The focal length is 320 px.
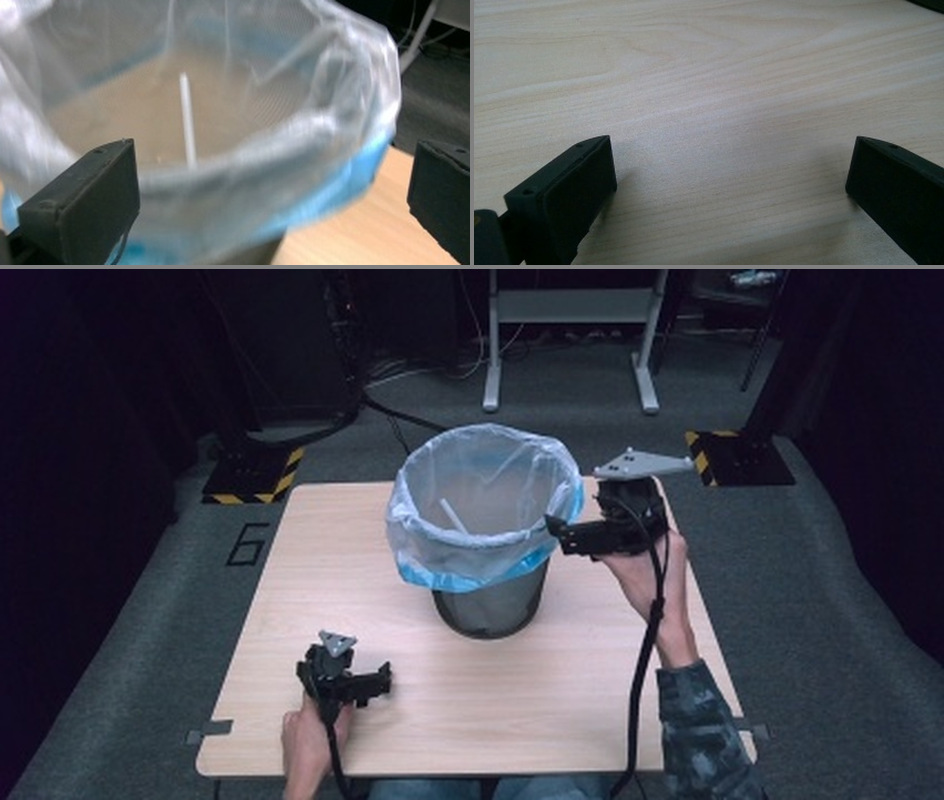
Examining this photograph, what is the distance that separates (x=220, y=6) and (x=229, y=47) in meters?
0.04

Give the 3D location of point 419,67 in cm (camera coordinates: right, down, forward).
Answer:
(106.1, -37.8, 179.8)

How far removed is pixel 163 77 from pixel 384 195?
0.34m

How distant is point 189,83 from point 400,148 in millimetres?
1278

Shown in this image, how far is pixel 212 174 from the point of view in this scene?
12.1 centimetres

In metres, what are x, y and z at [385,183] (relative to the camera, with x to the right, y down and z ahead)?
(0.221, 0.075, 0.463)

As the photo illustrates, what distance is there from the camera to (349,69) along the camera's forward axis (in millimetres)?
187

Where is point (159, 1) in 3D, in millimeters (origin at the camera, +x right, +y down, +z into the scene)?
(-66, -116, 285)

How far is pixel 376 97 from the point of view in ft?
0.54

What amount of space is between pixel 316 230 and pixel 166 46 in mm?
288

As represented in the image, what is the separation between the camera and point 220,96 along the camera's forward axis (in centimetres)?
35.3

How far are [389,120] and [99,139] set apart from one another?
262mm

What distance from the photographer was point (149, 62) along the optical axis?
32.1 cm

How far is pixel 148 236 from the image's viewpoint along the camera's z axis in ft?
0.42

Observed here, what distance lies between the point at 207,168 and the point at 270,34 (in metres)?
0.20

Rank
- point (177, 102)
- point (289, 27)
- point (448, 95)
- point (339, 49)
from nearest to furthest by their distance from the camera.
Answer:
point (339, 49)
point (289, 27)
point (177, 102)
point (448, 95)

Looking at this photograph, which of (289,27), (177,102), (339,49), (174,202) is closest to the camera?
(174,202)

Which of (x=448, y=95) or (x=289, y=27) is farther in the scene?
(x=448, y=95)

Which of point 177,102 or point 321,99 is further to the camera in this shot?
point 177,102

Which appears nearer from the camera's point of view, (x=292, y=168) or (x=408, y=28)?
(x=292, y=168)

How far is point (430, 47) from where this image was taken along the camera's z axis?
1.90 meters

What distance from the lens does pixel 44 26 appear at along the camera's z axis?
0.746 ft

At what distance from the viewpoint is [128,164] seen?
8.6cm
